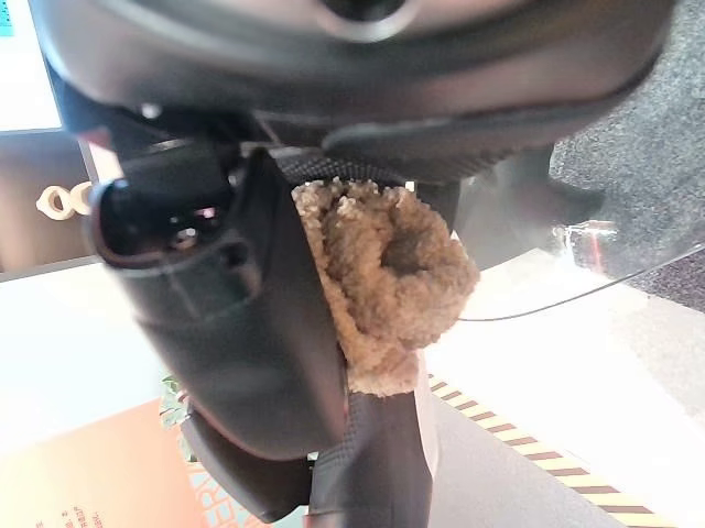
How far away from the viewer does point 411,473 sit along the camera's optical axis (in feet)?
0.55

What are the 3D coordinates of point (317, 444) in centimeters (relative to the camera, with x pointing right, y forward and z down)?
(-0.9, 8.9, 4.6)

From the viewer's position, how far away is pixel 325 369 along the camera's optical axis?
8.3 cm

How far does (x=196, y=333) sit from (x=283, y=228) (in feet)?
0.09

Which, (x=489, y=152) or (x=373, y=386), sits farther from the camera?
(x=373, y=386)

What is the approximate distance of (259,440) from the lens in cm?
8.4

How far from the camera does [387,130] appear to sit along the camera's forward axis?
60 mm

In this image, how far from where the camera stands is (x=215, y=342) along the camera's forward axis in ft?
0.22

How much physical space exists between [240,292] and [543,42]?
0.06 m

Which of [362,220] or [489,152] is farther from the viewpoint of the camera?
[362,220]

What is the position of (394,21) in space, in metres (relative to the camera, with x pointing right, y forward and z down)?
(0.006, 0.046, -0.035)

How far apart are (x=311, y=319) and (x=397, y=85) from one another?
0.05 m

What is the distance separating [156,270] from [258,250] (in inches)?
0.67

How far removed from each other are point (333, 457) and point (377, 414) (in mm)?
32

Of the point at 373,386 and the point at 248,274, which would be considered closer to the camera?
the point at 248,274

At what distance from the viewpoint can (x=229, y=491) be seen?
0.553 ft

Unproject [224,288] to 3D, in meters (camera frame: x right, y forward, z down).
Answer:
(-0.024, 0.062, 0.003)

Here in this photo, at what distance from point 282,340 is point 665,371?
2.628 ft

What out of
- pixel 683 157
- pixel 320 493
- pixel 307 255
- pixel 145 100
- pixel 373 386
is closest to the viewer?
pixel 145 100

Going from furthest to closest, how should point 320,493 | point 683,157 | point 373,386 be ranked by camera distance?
point 683,157
point 320,493
point 373,386

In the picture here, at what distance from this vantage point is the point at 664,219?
1.650ft

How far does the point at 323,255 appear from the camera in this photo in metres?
0.09

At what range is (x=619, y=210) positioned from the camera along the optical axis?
1.817 feet
